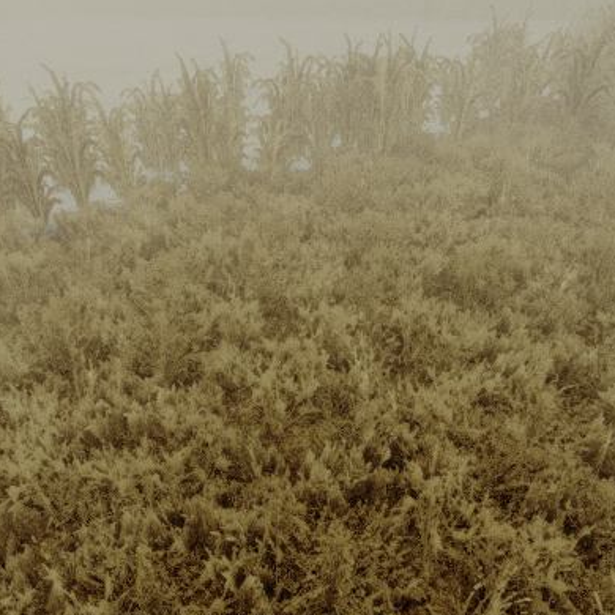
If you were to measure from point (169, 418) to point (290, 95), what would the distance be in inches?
259

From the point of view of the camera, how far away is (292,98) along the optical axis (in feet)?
28.1

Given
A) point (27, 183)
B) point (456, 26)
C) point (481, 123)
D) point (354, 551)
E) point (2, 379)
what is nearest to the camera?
point (354, 551)

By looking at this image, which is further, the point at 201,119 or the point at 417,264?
the point at 201,119

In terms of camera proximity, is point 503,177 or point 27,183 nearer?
point 27,183

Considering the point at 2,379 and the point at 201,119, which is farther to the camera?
the point at 201,119

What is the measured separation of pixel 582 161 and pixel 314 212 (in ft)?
15.6

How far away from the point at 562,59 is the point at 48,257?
8.67m

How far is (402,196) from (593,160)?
11.1ft

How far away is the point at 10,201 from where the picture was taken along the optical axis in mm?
6505

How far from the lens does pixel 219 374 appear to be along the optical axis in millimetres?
4266

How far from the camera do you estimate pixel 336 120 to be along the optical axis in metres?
9.11

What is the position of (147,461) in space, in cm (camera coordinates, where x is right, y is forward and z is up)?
(-100, 303, -94)

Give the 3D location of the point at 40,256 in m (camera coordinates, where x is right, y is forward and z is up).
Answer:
(-2.85, 5.04, 0.55)

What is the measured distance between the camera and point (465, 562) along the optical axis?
301 cm

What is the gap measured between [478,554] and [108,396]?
2.79 m

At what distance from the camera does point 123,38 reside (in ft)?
78.0

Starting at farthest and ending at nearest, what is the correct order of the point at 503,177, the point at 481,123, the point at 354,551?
the point at 481,123, the point at 503,177, the point at 354,551

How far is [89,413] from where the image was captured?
382 cm

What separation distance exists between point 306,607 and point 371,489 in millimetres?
935

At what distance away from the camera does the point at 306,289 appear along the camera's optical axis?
5283mm

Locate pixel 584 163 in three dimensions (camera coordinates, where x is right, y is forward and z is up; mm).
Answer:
(4510, 8946, 2409)

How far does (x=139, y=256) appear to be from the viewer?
610cm
